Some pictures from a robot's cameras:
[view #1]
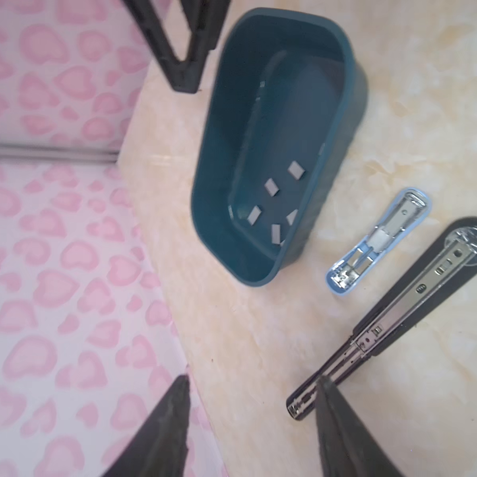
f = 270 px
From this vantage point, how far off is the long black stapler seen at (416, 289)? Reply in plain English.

I'd estimate 21.8 cm.

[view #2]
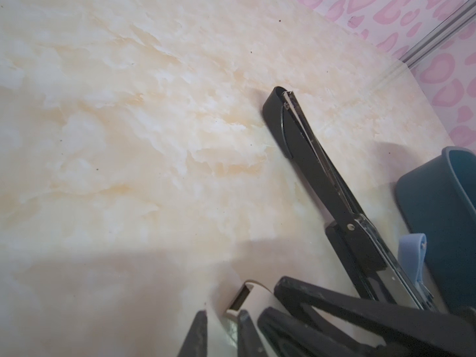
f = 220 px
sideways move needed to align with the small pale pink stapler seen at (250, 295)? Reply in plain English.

Something like 1.8 cm right.

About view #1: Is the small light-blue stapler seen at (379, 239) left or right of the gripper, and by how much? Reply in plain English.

12.2 cm right.

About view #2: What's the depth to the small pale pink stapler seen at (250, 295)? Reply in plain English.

The small pale pink stapler seen at (250, 295) sits about 12.9 cm away.

